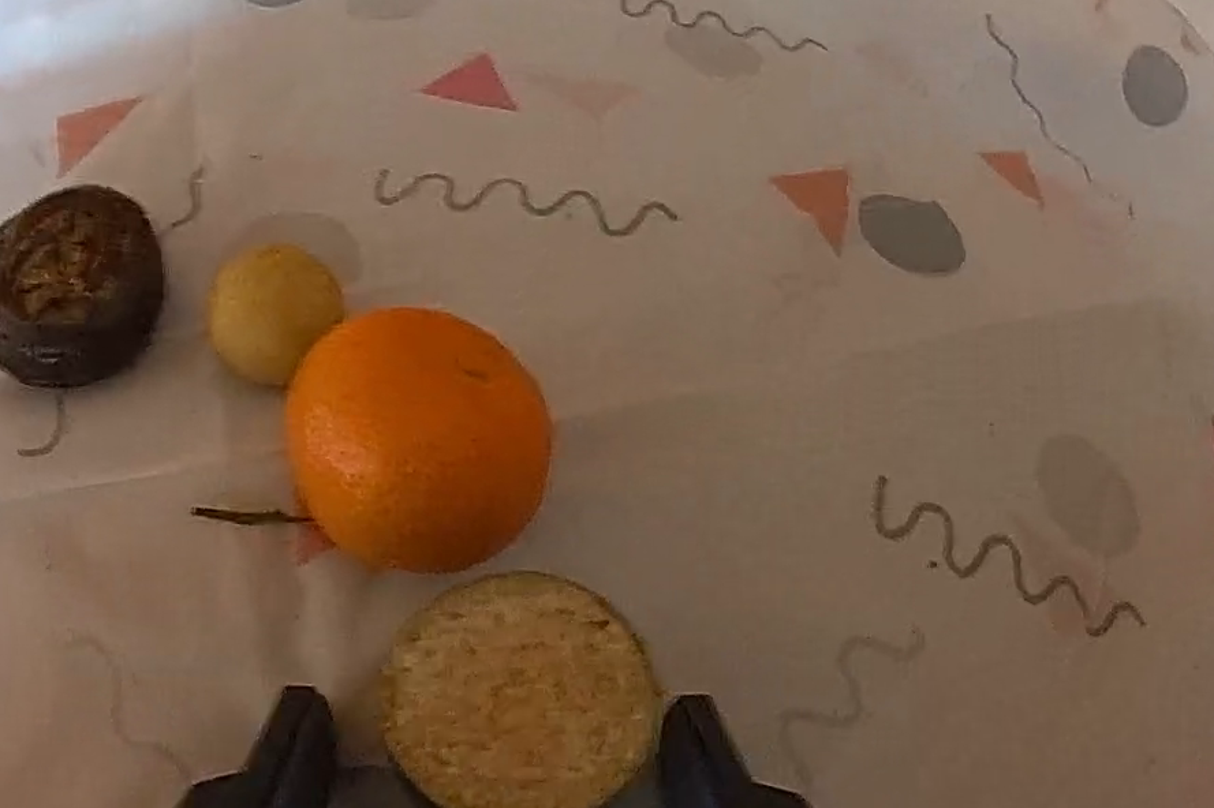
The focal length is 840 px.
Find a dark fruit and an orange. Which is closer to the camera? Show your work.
Dark fruit: pixel (71, 283), depth ≈ 13.6 cm
Orange: pixel (419, 431), depth ≈ 11.3 cm
Comparison: 11.3 < 13.6
Closer: orange
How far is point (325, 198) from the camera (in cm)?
17.9
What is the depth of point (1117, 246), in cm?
19.5
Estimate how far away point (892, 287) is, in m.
0.175
